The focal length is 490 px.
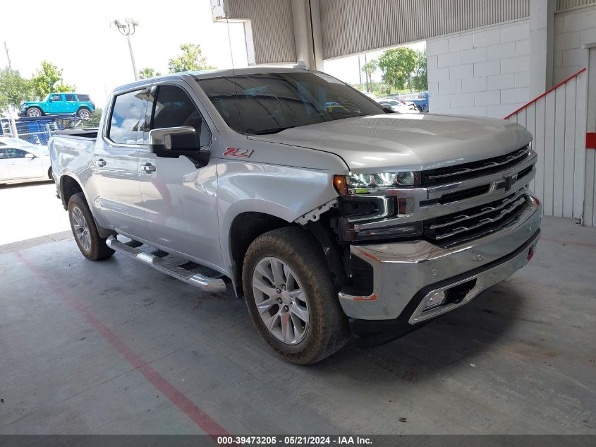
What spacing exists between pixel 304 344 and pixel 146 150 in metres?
2.11

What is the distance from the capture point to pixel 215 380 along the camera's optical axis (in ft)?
9.76

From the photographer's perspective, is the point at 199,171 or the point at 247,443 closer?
the point at 247,443

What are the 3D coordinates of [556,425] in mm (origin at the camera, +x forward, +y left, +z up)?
(2297, -1217, -951)

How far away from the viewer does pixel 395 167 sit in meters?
2.41

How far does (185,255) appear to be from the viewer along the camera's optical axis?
3828 millimetres

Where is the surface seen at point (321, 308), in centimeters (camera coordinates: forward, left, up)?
(269, -13, -47)

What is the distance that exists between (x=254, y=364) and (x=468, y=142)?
73.4 inches

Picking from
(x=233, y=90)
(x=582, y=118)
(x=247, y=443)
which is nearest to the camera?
(x=247, y=443)

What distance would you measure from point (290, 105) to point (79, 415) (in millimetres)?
2417

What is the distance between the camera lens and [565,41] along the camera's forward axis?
24.4 ft

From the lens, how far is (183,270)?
12.6 feet

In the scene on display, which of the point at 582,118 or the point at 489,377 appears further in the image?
the point at 582,118

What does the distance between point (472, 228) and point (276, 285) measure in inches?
46.9

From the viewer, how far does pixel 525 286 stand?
3.90 m

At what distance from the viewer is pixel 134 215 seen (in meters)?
4.30

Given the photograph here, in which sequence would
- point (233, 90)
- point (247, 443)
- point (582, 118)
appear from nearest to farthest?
1. point (247, 443)
2. point (233, 90)
3. point (582, 118)

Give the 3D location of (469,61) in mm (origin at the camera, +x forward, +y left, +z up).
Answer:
(9078, -3193, 3009)

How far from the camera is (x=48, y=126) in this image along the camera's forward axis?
24016 mm

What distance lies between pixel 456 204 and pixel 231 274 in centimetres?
160

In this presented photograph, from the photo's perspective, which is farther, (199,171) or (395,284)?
(199,171)

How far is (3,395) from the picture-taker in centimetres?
303

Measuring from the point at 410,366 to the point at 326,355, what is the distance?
52 centimetres
